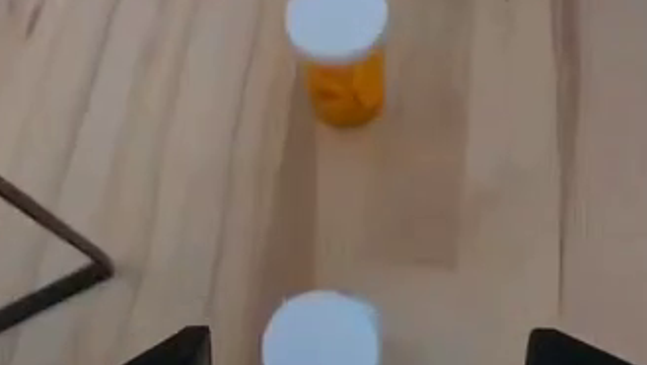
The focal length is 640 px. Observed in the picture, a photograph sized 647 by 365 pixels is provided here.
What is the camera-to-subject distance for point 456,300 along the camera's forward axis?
290 mm

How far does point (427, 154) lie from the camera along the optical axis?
0.323 m

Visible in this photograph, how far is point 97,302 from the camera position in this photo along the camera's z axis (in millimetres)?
310

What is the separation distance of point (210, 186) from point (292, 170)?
1.71 inches

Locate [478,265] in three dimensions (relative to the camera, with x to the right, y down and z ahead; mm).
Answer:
(72, 39, 296)

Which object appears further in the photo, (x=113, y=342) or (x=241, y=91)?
(x=241, y=91)

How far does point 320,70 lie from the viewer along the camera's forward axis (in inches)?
11.31

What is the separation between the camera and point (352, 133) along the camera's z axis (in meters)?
0.333

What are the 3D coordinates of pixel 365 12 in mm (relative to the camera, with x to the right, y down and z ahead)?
(18, -72, 281)

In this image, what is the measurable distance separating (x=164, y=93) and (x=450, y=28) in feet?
0.523

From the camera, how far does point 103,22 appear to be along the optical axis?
385 millimetres

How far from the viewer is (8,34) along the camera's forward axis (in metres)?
0.390

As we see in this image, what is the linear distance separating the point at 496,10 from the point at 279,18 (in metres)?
0.119

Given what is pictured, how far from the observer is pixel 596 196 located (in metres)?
0.303

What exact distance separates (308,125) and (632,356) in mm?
189

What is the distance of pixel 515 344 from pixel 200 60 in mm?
225

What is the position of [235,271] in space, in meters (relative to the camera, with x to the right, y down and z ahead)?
(-0.043, 0.043, 0.309)

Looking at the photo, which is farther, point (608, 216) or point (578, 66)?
point (578, 66)

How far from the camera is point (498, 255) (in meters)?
0.297

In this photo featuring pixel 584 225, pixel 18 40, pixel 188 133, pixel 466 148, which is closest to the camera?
pixel 584 225

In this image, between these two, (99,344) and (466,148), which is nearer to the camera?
(99,344)

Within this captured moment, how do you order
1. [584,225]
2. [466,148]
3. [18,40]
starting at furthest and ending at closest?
1. [18,40]
2. [466,148]
3. [584,225]

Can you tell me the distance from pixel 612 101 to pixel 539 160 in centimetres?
5.0
